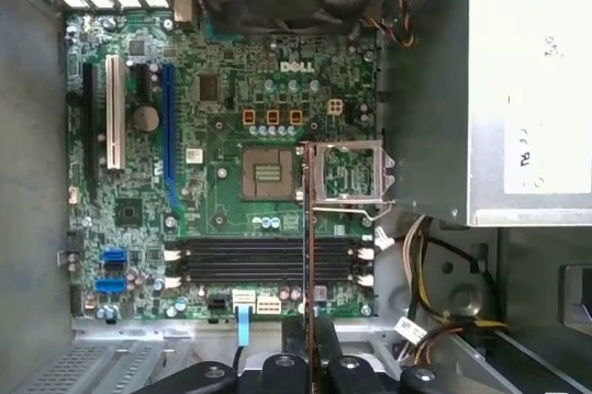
the processor chip at (x=268, y=167) physical width: 3.9 cm.
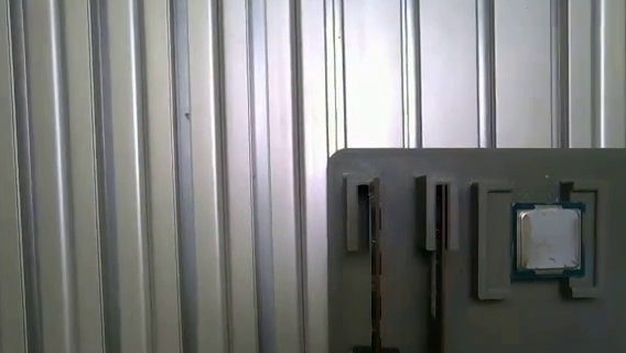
the small square silver processor at (x=549, y=245) physical width: 3.1 cm.
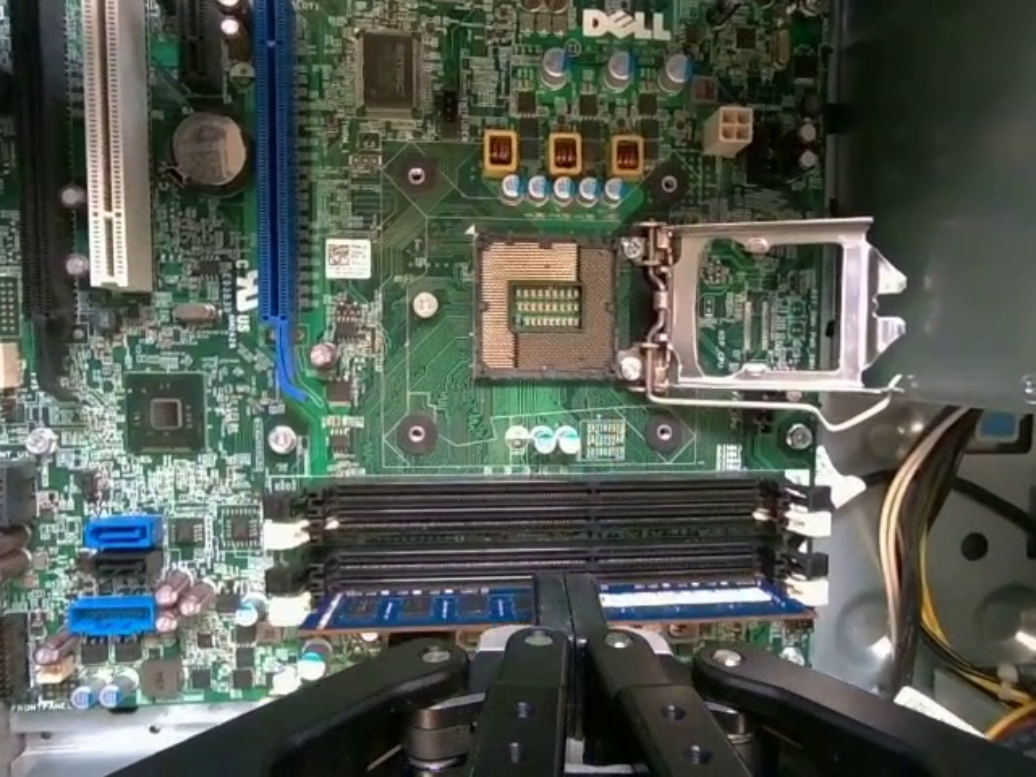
the small white connector at (x=729, y=128) physical width: 1.3 cm.
